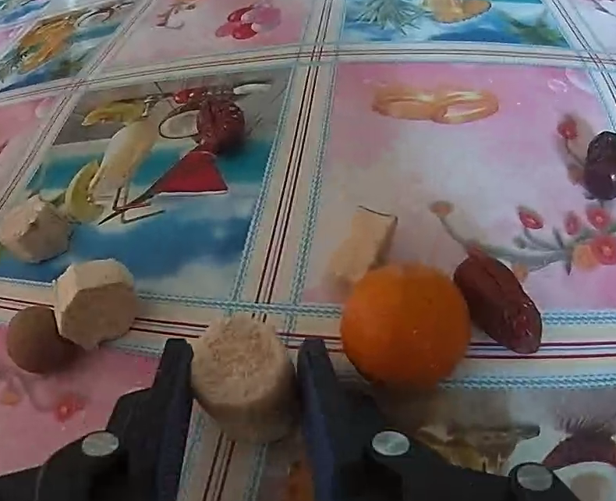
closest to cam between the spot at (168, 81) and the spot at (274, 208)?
spot at (274, 208)
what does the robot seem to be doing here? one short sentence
It seems to be picking up a tan, cylinder-like piece from a patterned tablecloth.
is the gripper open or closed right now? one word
Open
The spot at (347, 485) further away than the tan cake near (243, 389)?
no
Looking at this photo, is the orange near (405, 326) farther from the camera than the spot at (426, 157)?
no
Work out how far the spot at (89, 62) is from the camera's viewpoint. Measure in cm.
27.1
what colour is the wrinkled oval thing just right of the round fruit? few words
dark reddish brown
